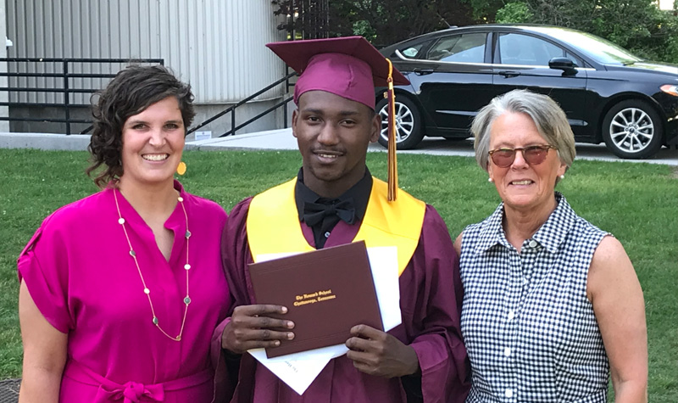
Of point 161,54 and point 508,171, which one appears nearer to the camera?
point 508,171

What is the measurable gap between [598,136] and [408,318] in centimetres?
800

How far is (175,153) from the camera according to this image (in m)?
2.81

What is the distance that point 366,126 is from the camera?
9.09 feet

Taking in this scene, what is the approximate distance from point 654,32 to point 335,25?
7.44 meters

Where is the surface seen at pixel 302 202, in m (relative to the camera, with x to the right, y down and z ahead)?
(-0.12, 0.00, 2.80)

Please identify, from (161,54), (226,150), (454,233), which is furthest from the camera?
(161,54)

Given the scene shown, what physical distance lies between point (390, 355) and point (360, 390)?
0.20 metres

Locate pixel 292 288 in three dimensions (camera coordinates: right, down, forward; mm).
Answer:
(-134, 251, 2518)

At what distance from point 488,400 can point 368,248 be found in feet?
1.98

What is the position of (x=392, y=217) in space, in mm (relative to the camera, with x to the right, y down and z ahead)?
(173, 52, 2795)

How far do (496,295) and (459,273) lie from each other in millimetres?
178

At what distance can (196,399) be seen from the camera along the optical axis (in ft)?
9.21

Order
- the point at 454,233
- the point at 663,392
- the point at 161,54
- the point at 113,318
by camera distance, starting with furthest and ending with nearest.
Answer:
the point at 161,54, the point at 454,233, the point at 663,392, the point at 113,318

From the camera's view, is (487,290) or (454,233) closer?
(487,290)

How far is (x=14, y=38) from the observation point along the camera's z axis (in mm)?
15500

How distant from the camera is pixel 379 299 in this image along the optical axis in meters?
2.60

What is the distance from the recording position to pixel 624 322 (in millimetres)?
2514

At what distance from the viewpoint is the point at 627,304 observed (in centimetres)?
251

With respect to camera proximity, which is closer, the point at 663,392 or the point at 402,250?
the point at 402,250

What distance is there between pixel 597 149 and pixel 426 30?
1125 cm

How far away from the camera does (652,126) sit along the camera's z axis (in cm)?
979

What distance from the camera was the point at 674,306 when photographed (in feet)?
18.2
